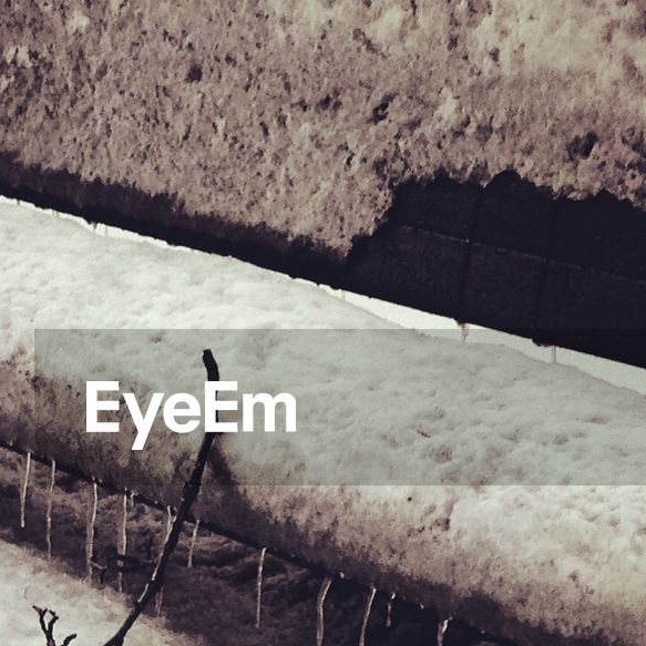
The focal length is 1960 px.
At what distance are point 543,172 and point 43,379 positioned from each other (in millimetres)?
884

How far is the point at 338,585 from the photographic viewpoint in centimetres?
365

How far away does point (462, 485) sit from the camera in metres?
2.66

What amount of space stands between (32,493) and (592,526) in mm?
1694

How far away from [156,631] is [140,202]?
0.94m

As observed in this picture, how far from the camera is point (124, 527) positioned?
11.4ft

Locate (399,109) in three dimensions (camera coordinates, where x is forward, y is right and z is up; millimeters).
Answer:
(3423, 132, 370)

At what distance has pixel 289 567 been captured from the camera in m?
3.65

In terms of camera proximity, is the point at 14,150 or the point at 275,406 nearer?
the point at 275,406

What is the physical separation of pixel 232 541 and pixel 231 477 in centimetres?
89

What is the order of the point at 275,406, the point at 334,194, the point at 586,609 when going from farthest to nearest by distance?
the point at 334,194, the point at 275,406, the point at 586,609

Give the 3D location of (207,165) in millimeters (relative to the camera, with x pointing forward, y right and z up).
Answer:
(3706, -218, 296)

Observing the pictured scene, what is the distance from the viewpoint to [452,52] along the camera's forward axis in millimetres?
3344

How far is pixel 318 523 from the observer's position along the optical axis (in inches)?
109

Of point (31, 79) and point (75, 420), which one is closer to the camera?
point (75, 420)

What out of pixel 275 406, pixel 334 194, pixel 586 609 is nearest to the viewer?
pixel 586 609

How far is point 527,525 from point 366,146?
110cm

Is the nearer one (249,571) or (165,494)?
(165,494)

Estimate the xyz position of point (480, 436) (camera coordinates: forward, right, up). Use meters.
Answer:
(2.74, 0.22, -0.16)

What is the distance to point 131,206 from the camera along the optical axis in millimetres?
3855

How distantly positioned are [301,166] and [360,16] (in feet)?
0.95

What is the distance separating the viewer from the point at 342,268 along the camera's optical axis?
353 cm

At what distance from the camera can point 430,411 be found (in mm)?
2826
